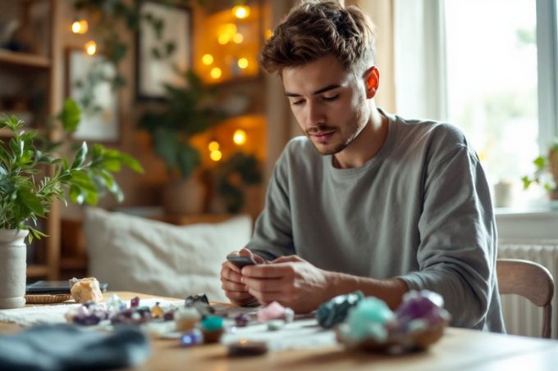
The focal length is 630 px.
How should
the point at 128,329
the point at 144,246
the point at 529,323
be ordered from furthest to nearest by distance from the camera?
1. the point at 144,246
2. the point at 529,323
3. the point at 128,329

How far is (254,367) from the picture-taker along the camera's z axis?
27.4 inches

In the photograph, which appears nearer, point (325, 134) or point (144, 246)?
point (325, 134)

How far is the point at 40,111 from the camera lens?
307 centimetres

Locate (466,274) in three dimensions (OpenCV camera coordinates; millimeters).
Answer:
(365, 174, 1234)

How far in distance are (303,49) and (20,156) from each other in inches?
26.9

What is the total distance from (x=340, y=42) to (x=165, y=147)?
1944mm

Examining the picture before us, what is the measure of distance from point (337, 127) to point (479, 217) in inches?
17.1

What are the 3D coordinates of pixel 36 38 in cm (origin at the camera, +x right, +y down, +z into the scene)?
(-123, -74, 321)

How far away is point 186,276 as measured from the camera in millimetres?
2738

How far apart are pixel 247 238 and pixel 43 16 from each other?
1516 mm

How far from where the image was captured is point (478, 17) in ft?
9.06

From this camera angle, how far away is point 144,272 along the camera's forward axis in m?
2.66

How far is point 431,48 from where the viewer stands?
278cm

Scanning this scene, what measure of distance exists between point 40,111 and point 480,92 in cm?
205

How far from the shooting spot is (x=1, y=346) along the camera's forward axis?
662 mm

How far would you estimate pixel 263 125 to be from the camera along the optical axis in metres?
3.67

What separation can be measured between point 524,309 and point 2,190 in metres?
1.72

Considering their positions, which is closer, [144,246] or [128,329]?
[128,329]

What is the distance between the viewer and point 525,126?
2.58 meters

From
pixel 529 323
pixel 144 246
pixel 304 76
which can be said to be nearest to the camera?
pixel 304 76

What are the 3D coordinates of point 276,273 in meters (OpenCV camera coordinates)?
(-0.01, 0.15, 1.11)

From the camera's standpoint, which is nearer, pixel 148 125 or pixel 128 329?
pixel 128 329
